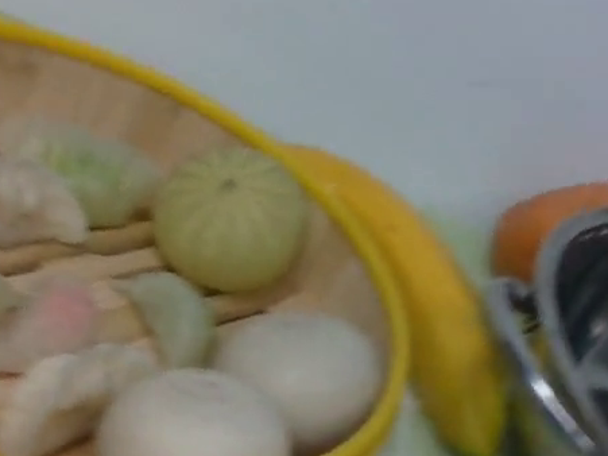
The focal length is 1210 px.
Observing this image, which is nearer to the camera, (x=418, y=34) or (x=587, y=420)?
(x=587, y=420)

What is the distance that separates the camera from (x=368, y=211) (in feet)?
1.65

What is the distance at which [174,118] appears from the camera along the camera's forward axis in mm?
461

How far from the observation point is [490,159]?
0.59 metres

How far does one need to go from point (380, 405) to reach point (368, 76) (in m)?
0.25

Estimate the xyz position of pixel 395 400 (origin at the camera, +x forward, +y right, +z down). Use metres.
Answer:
(0.353, 0.027, 0.050)

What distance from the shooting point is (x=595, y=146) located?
581 millimetres

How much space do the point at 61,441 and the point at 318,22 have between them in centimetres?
28.7

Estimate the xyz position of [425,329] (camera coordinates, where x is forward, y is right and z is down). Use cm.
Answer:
(46.8, 4.7, 4.0)

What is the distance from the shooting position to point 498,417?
1.427 ft

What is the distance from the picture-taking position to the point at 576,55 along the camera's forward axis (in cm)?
55.8

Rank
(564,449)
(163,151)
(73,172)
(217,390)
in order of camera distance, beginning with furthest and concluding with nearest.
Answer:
1. (163,151)
2. (73,172)
3. (564,449)
4. (217,390)

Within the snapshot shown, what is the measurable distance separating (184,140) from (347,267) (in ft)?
0.27

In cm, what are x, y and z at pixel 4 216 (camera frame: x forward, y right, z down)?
(38.9, -9.3, -0.3)

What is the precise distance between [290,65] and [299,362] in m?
0.24

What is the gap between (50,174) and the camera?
402 mm

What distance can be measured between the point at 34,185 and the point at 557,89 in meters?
0.27

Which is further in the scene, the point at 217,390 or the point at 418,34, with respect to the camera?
the point at 418,34

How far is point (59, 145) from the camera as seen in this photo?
16.95 inches

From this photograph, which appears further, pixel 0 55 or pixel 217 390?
pixel 0 55

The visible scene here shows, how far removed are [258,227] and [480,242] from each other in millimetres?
207

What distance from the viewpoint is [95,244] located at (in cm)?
42.2

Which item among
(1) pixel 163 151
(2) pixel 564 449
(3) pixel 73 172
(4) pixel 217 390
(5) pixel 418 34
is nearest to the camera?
(4) pixel 217 390
